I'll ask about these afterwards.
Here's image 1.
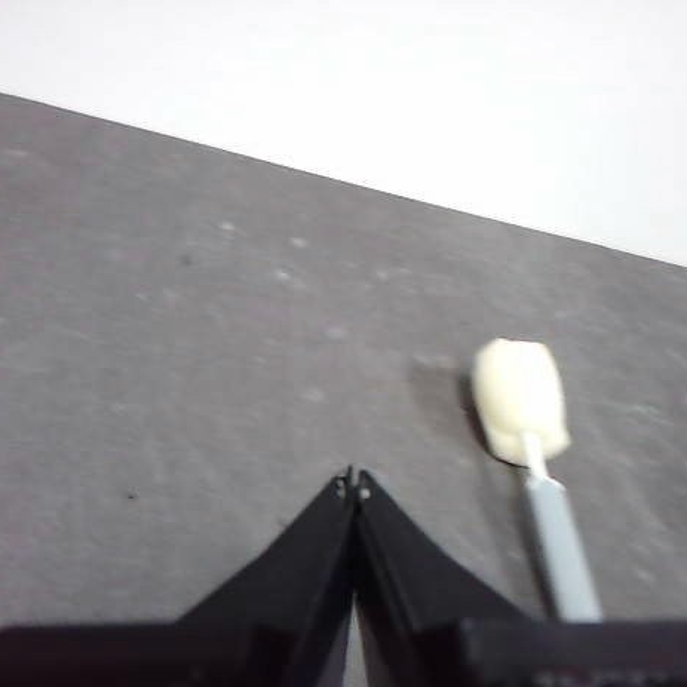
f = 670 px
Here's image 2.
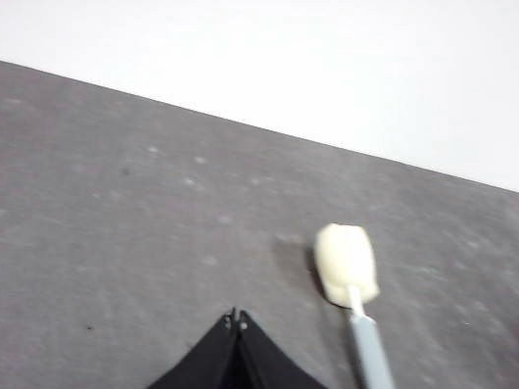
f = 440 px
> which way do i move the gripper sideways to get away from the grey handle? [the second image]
left
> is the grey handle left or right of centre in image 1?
right
